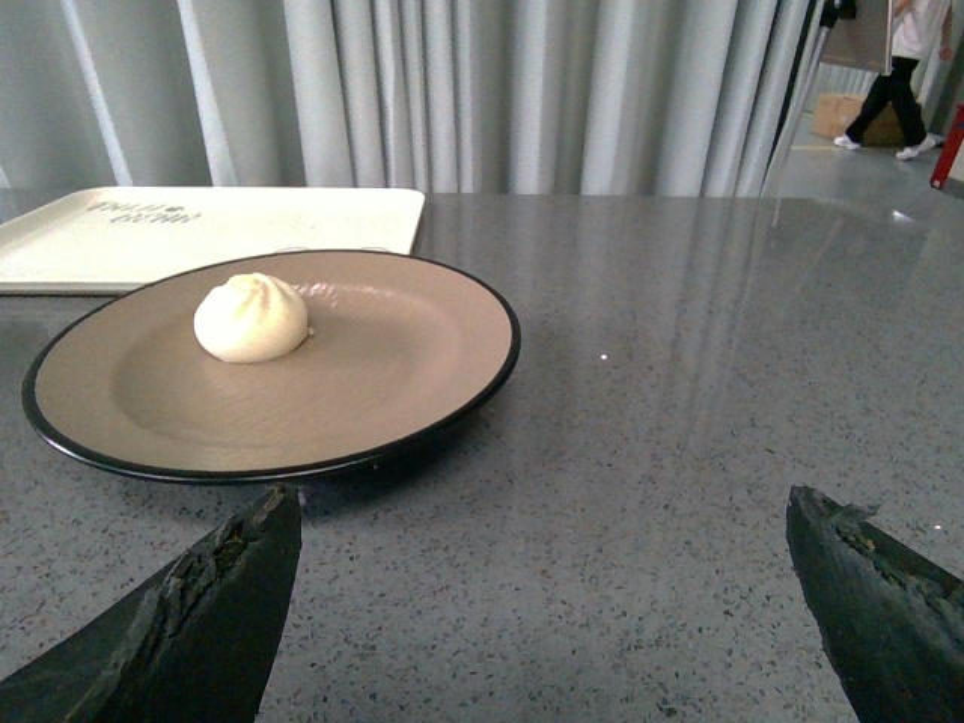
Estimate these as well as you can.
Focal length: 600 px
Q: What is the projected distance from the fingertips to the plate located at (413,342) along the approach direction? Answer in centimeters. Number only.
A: 22.0
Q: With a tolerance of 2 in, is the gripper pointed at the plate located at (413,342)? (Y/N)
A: N
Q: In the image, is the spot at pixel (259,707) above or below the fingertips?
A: below
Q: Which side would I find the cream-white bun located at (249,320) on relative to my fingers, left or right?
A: left
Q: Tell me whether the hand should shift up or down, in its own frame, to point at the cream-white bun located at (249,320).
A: down
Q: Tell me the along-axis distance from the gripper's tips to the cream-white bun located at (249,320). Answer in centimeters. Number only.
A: 20.0
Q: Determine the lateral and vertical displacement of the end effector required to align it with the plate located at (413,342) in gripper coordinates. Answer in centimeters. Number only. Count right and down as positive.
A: (-4.7, 8.5)
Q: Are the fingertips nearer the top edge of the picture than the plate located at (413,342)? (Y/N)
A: N
